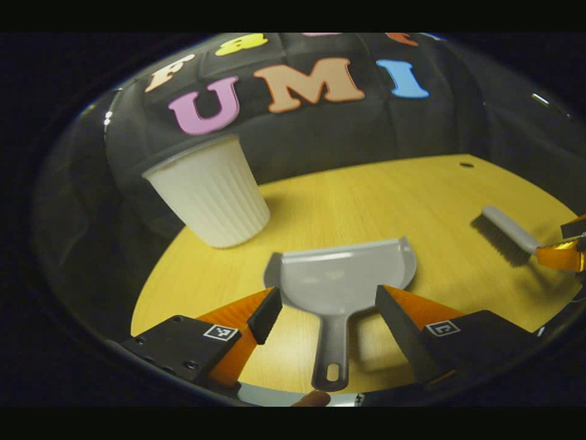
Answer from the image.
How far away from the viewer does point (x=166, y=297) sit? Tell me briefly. 11.5 inches or so.
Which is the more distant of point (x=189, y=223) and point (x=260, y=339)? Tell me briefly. point (x=189, y=223)
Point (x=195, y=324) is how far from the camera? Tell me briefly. It's about 3.1 inches away.
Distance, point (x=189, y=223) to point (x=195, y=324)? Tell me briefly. I'd say 11.8 inches.
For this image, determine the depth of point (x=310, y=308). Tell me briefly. Close to 8.0 inches.
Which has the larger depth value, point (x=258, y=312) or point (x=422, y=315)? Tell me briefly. Point (x=258, y=312), I'd say.
